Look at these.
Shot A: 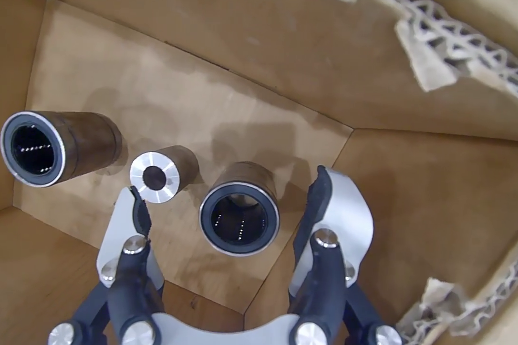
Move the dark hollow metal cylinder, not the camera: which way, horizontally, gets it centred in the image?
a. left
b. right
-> b
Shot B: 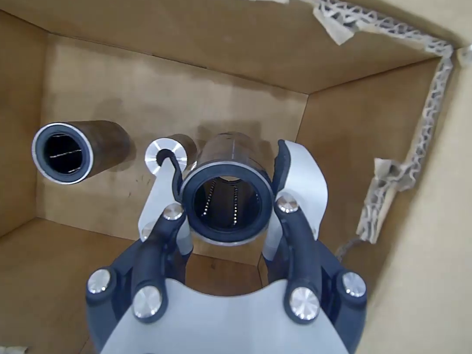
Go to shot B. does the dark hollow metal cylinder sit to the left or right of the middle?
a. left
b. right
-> a
